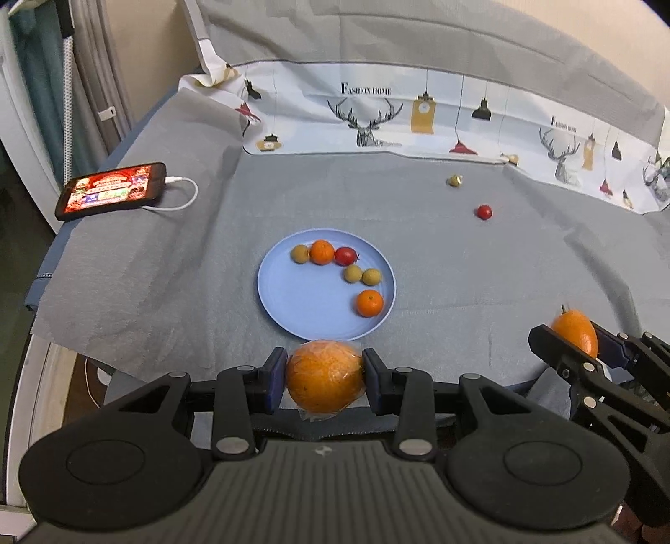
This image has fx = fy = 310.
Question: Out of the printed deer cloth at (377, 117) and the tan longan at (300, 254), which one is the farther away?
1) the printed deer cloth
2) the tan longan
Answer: 1) the printed deer cloth

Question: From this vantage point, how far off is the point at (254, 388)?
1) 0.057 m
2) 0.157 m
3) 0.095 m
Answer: 3) 0.095 m

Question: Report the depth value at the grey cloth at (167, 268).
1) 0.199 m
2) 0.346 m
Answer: 2) 0.346 m

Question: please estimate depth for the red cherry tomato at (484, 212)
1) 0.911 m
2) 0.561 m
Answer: 2) 0.561 m

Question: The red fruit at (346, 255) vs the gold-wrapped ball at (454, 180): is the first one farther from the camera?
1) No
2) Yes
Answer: 1) No

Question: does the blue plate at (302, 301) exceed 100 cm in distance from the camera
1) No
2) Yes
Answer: 1) No

